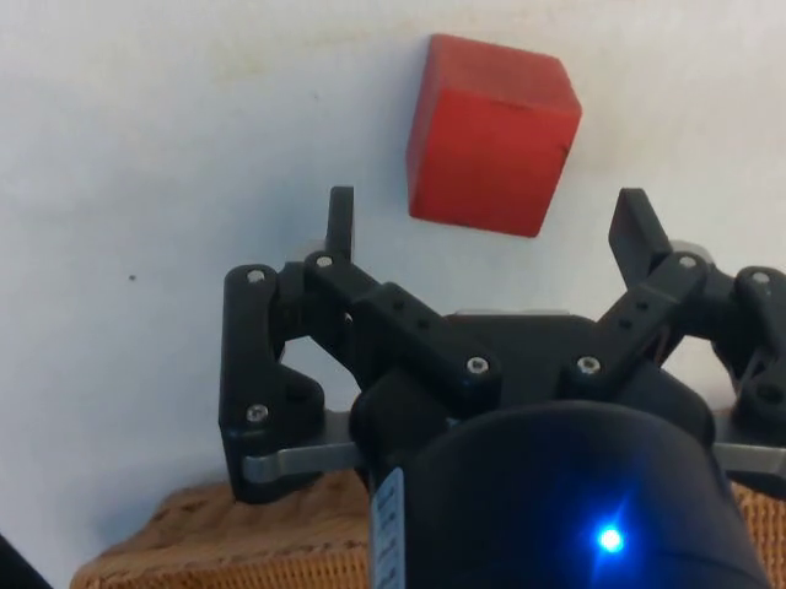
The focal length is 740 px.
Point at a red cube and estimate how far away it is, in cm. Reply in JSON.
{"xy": [491, 136], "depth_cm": 24.2}
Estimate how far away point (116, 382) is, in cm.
38.7
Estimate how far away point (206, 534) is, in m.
0.386
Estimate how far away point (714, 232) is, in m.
0.330
